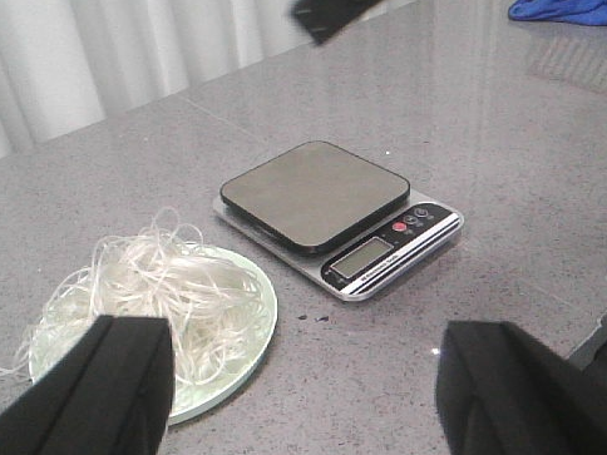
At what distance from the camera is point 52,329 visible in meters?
0.477

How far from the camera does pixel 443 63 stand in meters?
0.869

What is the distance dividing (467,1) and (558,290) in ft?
2.493

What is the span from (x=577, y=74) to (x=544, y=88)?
6.3 centimetres

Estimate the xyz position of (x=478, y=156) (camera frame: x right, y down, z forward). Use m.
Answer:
(0.186, -0.076, 0.654)

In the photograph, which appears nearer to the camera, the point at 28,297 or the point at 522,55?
the point at 28,297

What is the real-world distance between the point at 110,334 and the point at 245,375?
324 millimetres

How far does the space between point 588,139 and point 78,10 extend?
2.016 ft

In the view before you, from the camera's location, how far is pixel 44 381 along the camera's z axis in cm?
9.0

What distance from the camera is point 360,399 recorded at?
0.412 metres

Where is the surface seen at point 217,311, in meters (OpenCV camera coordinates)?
(-0.059, 0.057, 0.421)

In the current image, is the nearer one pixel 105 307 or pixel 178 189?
pixel 105 307

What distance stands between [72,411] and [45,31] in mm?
755

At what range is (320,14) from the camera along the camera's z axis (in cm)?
26.3

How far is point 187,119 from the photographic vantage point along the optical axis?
0.800 metres

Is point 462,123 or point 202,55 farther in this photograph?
point 202,55

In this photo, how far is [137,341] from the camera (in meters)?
0.102

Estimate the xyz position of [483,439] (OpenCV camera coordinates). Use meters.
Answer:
(0.026, 0.030, 0.089)

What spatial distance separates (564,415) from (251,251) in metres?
0.475

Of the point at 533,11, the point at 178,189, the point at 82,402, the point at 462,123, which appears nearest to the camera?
the point at 82,402

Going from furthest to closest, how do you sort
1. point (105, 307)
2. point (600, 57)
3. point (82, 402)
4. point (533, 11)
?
1. point (533, 11)
2. point (600, 57)
3. point (105, 307)
4. point (82, 402)

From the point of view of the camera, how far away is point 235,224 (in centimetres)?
56.0

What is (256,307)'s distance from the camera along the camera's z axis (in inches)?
17.96
